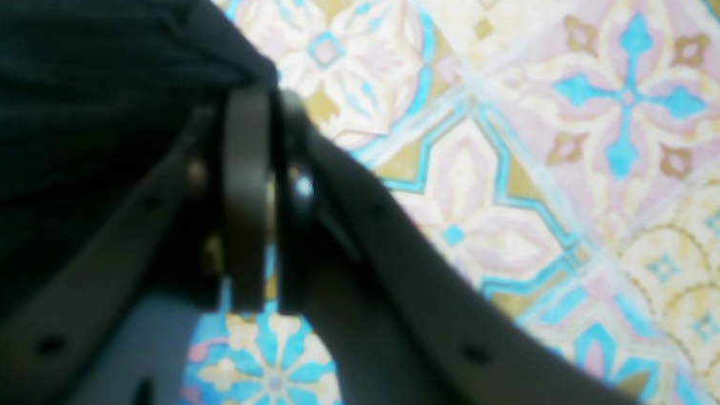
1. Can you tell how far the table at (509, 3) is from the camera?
About 8.8 inches
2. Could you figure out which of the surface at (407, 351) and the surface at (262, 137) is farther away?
The surface at (262, 137)
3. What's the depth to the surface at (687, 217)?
About 9.5 inches
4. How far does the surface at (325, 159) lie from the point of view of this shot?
About 3.8 inches
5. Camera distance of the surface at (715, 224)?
About 9.6 inches
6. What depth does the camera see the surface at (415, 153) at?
About 8.6 inches
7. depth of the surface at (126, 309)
About 2.4 inches
